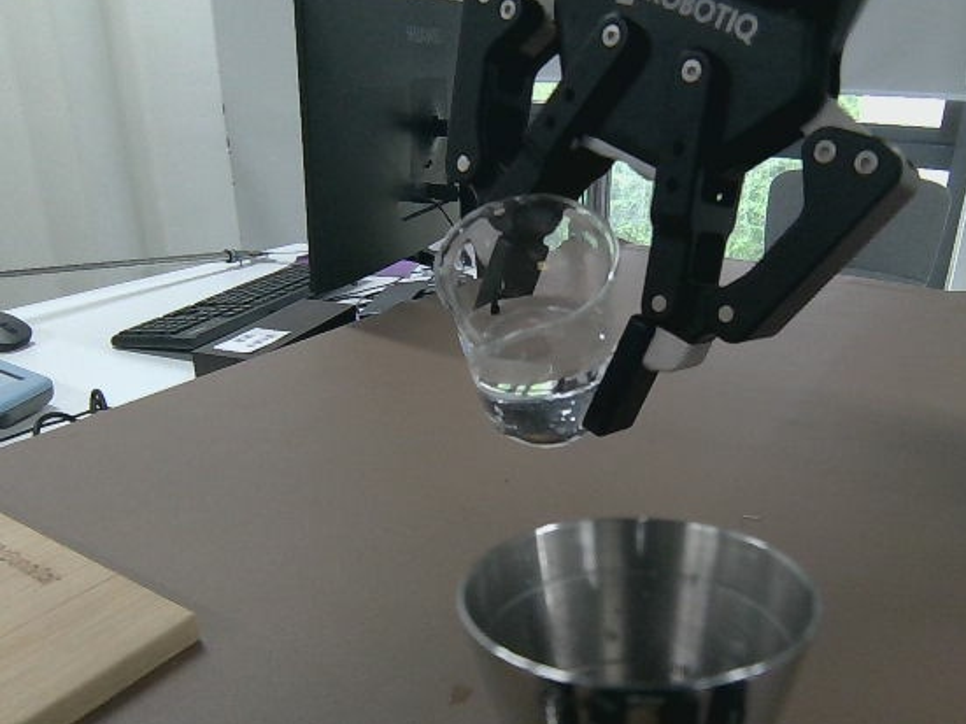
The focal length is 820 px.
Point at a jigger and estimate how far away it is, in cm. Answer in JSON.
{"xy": [640, 649], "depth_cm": 17.6}
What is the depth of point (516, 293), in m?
0.221
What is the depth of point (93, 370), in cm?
101.4
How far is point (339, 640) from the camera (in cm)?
42.5
